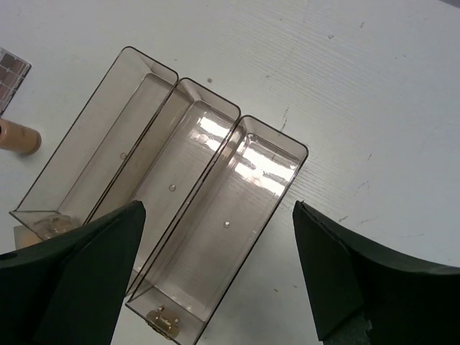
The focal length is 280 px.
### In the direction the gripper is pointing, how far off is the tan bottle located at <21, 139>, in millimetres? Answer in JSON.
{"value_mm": 176}

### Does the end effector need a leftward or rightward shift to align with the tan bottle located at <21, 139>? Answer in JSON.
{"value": "left"}

